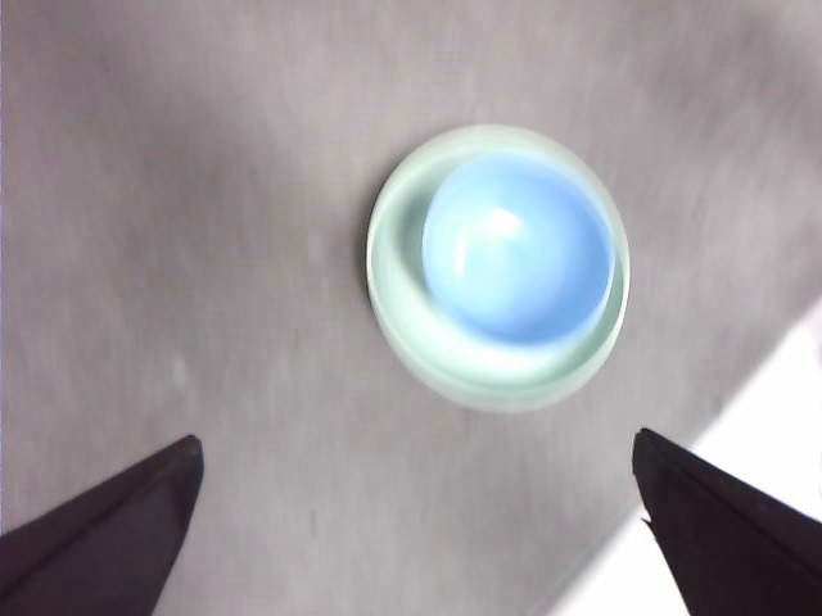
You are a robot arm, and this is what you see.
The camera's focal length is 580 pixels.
the blue bowl at column 518, row 244 span across: 13.8 cm
the green plate at column 480, row 372 width: 20.9 cm
the green plate at column 480, row 372 depth estimate: 42.9 cm
point-to-point distance the blue bowl at column 518, row 244–the green plate at column 480, row 372: 10.6 cm
